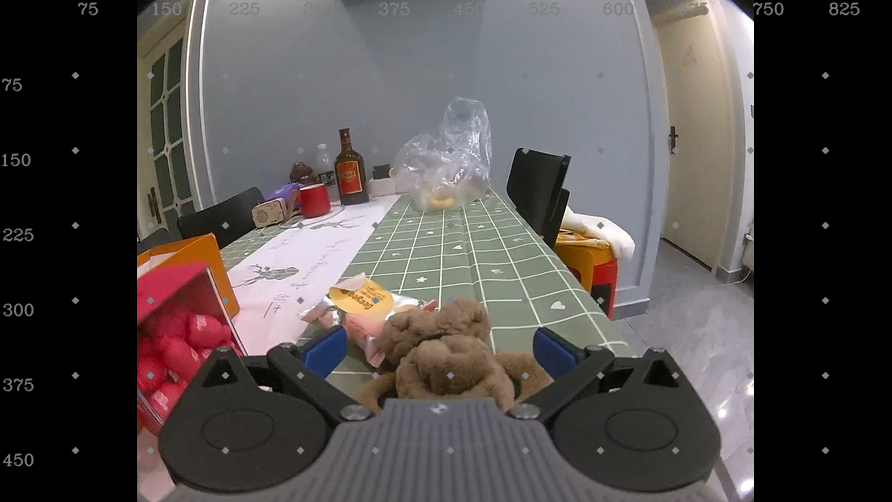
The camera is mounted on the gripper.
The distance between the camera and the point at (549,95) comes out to 93.8cm.
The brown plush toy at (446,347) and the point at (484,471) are 12.1cm apart.
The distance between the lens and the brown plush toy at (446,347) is 16.1cm.
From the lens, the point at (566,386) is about 6.7cm away.
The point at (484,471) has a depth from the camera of 4.0cm.
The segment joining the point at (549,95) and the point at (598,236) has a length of 58.2cm.
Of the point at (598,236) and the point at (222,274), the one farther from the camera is the point at (598,236).
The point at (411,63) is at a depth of 88.0cm.
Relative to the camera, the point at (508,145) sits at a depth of 101.9cm.
